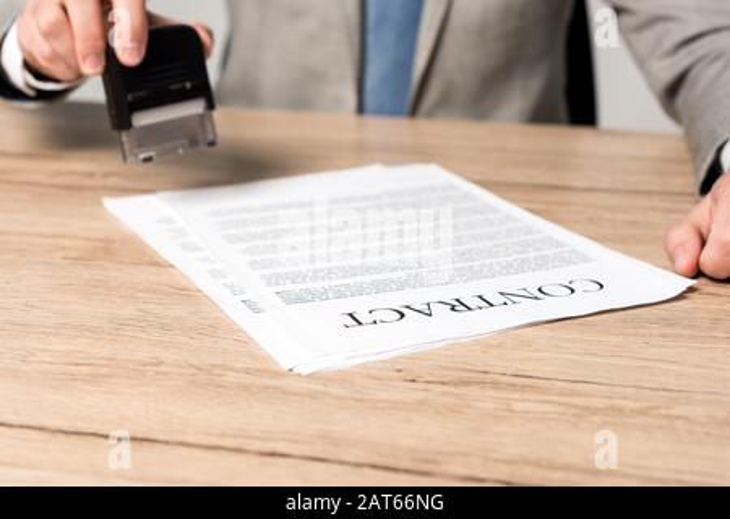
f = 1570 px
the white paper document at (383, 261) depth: 90.5 cm
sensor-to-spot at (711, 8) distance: 120.7 cm
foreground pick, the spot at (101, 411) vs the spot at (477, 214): The spot at (101, 411)
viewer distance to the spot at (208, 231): 96.0 cm
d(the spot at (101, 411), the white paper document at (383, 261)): 22.0 cm
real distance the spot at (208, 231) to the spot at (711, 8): 47.3 cm
